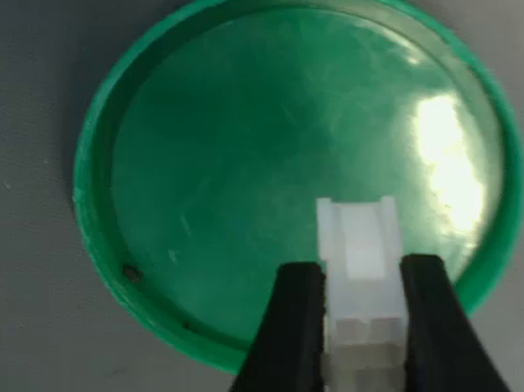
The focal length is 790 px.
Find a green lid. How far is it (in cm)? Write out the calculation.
Location: (282, 94)
Edges: (79, 219), (508, 107)
Apparent size = sqrt((508 - 79)^2 + (219 - 107)^2) = 443 px
Actual size: about 8.6 cm
Depth = focal length * actual size / apparent size = 790 * 8.6 / 443 = 15.3 cm
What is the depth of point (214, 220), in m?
0.160
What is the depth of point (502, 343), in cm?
17.8
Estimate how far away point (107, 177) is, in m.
0.156
